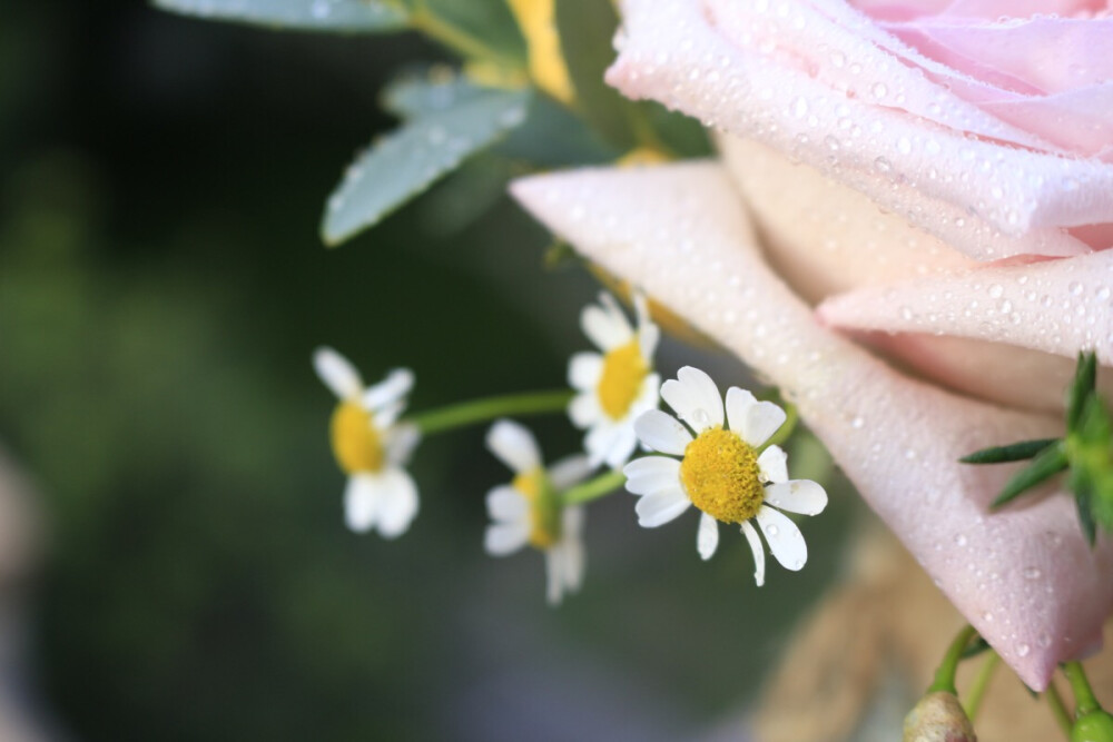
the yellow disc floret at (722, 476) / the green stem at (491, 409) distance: 4 centimetres.
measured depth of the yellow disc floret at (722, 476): 13 centimetres.
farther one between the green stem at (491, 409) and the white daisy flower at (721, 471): The green stem.
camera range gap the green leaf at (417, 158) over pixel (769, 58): 3 centimetres.
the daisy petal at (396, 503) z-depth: 17 centimetres.
